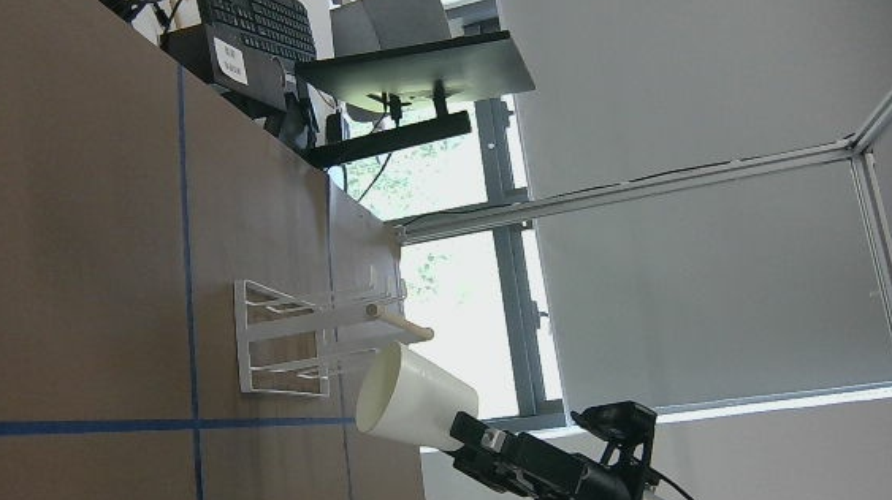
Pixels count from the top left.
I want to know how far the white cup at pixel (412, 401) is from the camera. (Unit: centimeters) It's 64.4cm away.
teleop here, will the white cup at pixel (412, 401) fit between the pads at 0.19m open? yes
